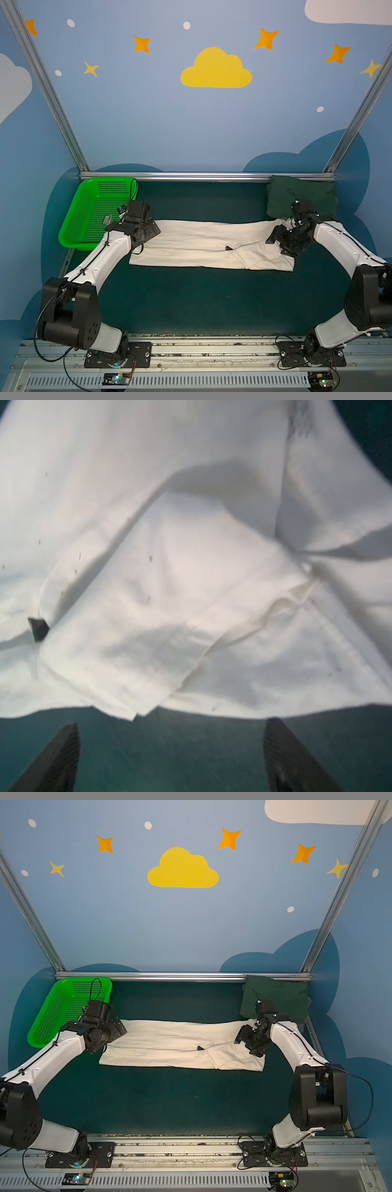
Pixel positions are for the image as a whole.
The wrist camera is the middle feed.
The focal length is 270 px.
does the small black tag at (38, 629) fall within 30 cm of gripper tips -> yes
